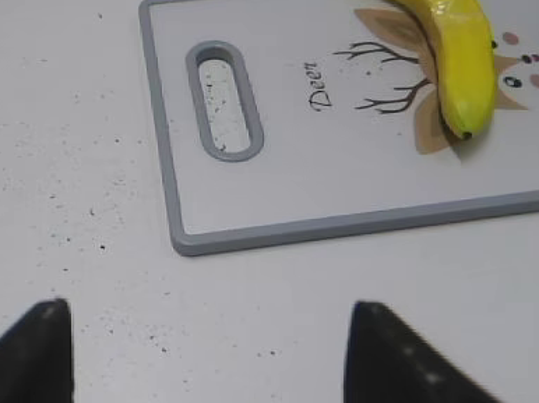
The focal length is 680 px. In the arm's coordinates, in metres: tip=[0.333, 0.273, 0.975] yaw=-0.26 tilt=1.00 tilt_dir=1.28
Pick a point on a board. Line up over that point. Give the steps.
Board: at (333, 163)
Going straight down, the gripper lands: below the picture
Offset right in the picture ≈ 0.086 m
Offset up in the picture ≈ 0.202 m
Picture right, in the arm's axes = (cos(yaw), sin(yaw)) = (cos(-0.26), sin(-0.26)) = (0.966, -0.257)
Picture up, in the arm's axes = (-sin(yaw), cos(yaw)) = (0.257, 0.966)
Move = offset right × picture right + offset up × picture up = 0.086 × (0.966, -0.257) + 0.202 × (0.257, 0.966) = (0.135, 0.173) m
Goal = tip + move = (0.333, 0.273) + (0.135, 0.173) = (0.468, 0.446) m
Distance to move = √(0.135² + 0.173²) = 0.219 m
Already lined up (within 0.02 m)? 0.219 ≥ 0.02, so no
